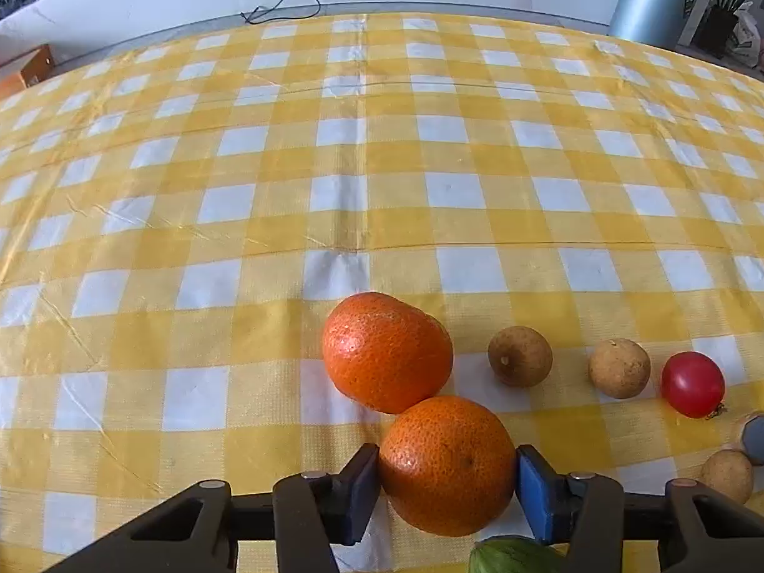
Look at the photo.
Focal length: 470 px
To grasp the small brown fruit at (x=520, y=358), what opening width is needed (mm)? 26
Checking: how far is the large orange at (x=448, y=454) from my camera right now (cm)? 13.2
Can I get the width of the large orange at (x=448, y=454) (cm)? 4.2
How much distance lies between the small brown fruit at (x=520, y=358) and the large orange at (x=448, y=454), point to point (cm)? 6.3
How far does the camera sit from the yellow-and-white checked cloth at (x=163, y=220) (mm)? 214
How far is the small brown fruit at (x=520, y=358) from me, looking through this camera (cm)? 18.2
